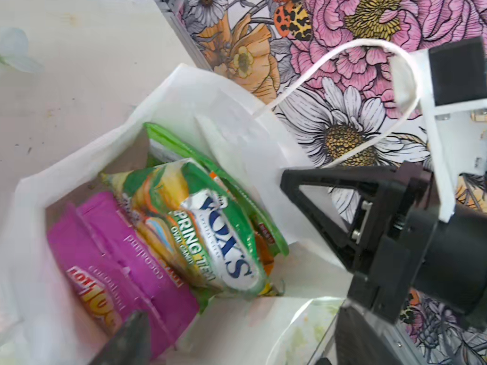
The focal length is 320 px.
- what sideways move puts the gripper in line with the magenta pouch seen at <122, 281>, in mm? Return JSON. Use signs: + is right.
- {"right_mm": -99}
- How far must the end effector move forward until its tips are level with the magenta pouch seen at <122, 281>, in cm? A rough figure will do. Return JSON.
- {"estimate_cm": 12}
